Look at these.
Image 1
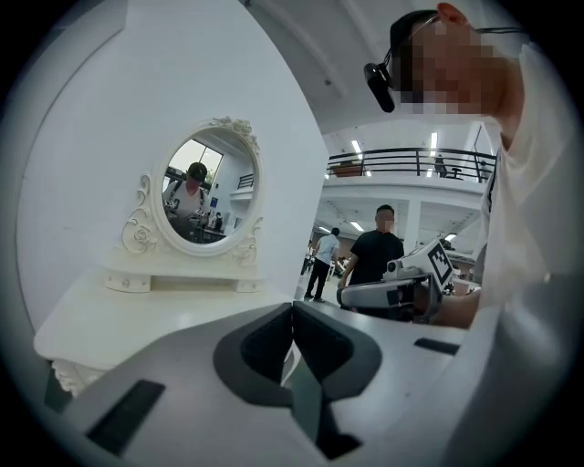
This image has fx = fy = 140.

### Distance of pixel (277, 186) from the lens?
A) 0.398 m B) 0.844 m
B

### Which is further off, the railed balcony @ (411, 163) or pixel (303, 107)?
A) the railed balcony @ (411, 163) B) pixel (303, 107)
A

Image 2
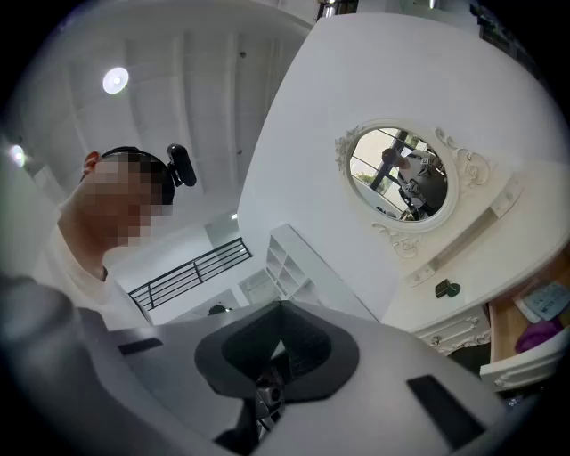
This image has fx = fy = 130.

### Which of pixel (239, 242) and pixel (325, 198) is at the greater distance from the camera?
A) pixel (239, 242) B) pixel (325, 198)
A

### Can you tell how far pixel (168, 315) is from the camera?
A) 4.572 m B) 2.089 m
B

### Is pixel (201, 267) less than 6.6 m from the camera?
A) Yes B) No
A

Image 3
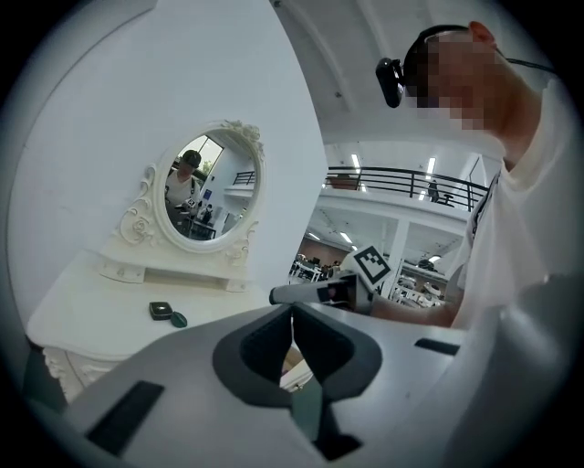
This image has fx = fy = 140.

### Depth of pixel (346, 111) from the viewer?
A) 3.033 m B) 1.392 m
A

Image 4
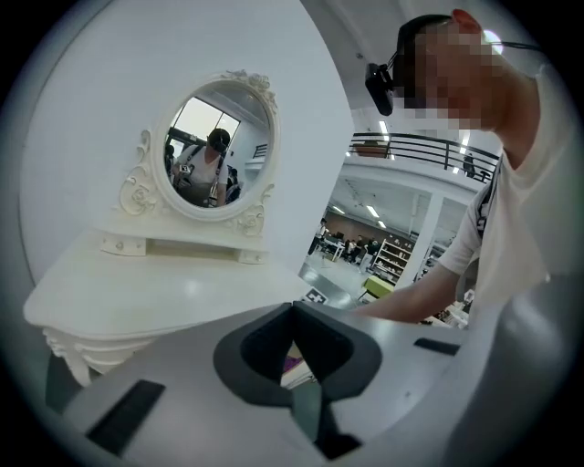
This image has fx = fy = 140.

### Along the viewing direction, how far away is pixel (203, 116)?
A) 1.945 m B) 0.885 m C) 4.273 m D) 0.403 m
D

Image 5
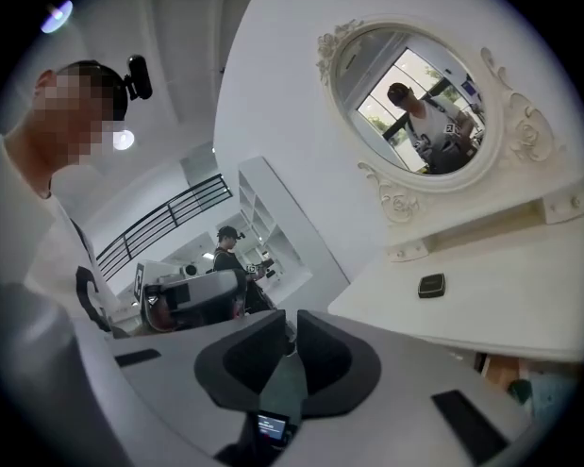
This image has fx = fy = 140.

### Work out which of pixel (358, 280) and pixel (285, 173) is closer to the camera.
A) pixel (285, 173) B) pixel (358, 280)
B

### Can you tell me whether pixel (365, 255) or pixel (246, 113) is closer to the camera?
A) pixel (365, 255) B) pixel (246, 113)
A

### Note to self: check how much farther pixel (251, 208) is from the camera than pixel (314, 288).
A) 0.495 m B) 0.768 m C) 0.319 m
A

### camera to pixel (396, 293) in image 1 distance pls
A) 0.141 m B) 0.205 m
A

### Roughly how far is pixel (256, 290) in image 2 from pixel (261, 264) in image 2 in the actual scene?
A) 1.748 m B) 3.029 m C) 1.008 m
C

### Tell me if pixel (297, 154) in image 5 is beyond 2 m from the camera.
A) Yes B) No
B

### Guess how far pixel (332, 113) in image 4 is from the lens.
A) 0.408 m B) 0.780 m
B

